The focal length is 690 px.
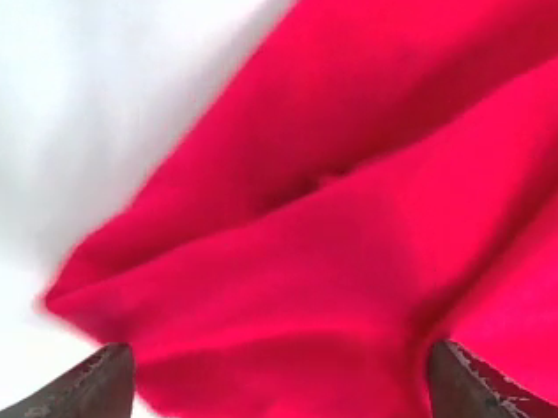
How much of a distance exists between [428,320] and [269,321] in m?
0.04

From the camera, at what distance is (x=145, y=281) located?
0.467ft

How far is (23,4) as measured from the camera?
0.13 meters

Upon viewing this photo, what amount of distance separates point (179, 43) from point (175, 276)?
48 millimetres

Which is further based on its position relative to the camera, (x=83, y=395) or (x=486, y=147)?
(x=486, y=147)

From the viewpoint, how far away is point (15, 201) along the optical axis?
0.14m

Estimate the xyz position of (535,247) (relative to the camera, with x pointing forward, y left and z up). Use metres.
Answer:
(0.141, -0.053, -0.008)

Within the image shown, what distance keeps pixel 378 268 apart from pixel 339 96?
38 millimetres

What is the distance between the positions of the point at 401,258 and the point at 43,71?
82 mm

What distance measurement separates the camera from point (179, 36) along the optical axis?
145 millimetres

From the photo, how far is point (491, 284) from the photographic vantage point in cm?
14.4

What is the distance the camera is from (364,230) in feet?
0.48

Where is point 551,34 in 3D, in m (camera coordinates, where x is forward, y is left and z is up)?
(0.154, -0.060, 0.038)

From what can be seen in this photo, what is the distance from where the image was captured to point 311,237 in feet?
0.48

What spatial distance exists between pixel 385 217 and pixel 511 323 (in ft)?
0.12

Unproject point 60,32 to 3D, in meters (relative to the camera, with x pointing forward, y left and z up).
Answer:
(0.137, 0.042, 0.034)

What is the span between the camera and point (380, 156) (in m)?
0.14

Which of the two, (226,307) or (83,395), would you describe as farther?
(226,307)

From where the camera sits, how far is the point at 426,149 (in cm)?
14.1

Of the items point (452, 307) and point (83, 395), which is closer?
point (83, 395)

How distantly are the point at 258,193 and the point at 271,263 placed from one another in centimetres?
1.6
